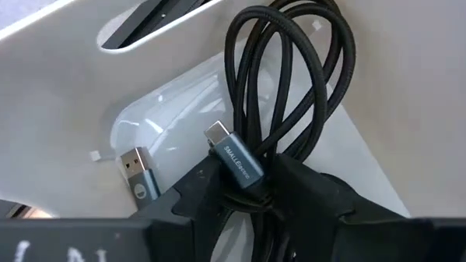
Q: How far the fingers are from the white bin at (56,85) (cm)? Format: JSON
A: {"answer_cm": 7.7}
